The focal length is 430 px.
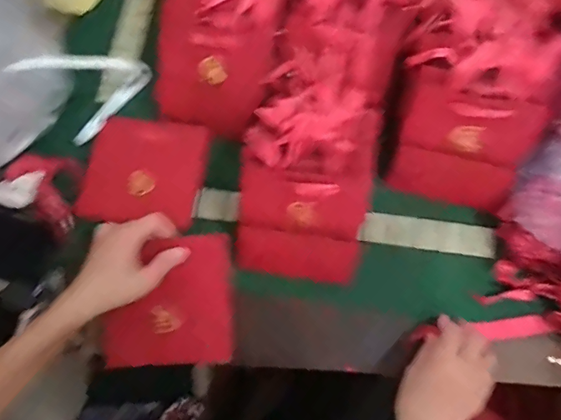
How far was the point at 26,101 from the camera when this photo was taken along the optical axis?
0.498 meters

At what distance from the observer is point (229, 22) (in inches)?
20.75

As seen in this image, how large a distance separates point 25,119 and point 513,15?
0.600 m

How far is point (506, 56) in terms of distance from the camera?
485 mm

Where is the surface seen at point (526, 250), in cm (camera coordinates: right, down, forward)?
(28.5, 4.8, 51.5)

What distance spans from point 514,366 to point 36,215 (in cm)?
61.0

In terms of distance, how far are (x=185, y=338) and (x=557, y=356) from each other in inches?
16.56

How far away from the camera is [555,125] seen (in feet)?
1.659

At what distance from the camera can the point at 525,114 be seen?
1.600ft

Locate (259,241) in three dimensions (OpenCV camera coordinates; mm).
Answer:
(-26, 37, 508)

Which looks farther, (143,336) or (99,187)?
(99,187)

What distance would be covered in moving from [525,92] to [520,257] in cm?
18.8

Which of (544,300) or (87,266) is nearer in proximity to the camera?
(87,266)

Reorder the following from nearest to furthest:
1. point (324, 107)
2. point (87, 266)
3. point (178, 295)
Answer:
point (87, 266)
point (178, 295)
point (324, 107)

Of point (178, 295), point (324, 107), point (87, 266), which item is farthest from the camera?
point (324, 107)

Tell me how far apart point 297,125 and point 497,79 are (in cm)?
22.4

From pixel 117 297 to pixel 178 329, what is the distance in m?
0.084

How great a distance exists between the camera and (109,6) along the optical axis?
0.643 meters

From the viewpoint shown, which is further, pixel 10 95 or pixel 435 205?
pixel 435 205

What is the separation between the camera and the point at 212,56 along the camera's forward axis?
0.542 metres

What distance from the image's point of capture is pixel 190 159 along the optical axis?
22.30 inches

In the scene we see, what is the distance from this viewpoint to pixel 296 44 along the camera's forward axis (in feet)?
1.750

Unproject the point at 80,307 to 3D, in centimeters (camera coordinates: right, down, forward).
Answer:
(-19.8, 9.6, 41.2)
